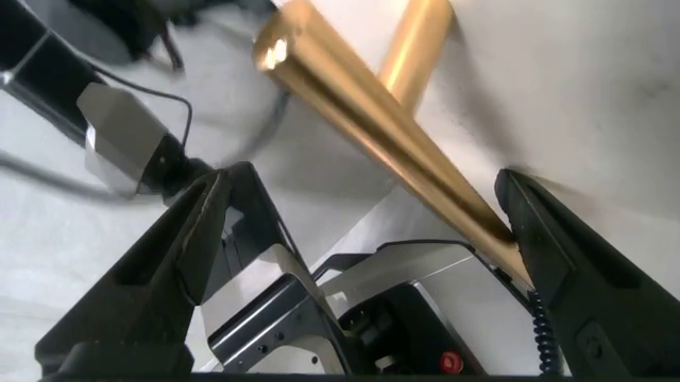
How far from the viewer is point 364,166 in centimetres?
87.4

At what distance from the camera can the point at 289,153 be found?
824 mm
